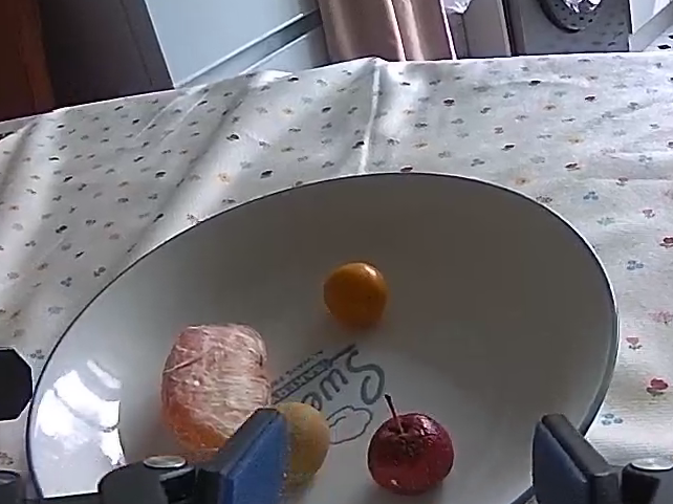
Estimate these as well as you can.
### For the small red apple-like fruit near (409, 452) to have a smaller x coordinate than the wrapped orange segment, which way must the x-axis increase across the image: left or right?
Left

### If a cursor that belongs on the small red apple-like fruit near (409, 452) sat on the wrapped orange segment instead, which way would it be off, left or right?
Left

